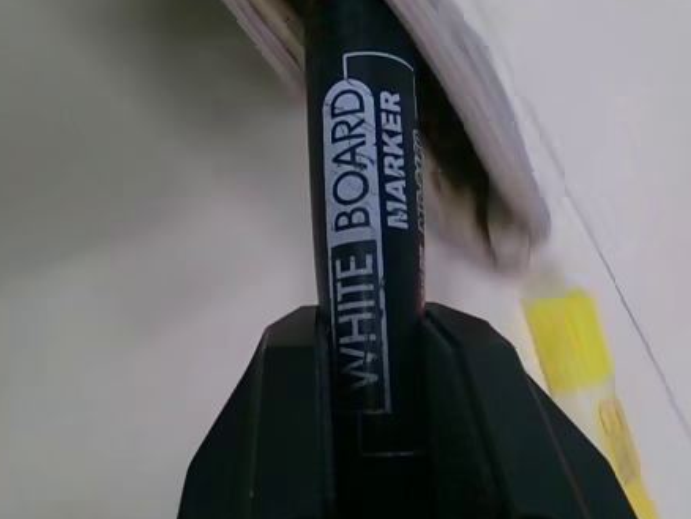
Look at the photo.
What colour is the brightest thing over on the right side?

Bright yellow

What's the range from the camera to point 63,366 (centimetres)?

13.4

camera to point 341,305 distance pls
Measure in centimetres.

8.7

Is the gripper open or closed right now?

It looks closed around the object between its jaws.

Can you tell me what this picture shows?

A black gripper holds a black whiteboard marker above a pale surface, with a blurry layered whitish object behind it and a yellow and white item to the right.

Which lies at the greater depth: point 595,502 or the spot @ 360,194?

spot @ 360,194

